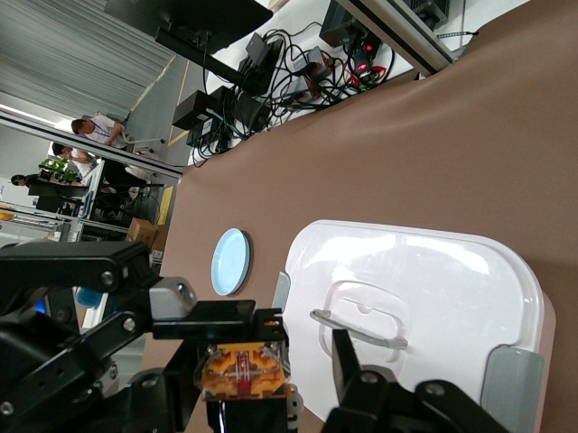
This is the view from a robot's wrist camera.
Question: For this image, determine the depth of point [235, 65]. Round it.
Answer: 129 centimetres

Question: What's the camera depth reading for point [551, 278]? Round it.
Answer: 39 centimetres

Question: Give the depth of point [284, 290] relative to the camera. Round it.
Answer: 51 centimetres

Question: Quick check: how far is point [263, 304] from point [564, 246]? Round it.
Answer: 59 centimetres

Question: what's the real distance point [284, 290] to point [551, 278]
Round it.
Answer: 33 centimetres

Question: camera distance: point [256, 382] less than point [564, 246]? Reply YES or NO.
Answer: YES

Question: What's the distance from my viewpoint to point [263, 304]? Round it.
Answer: 82 centimetres

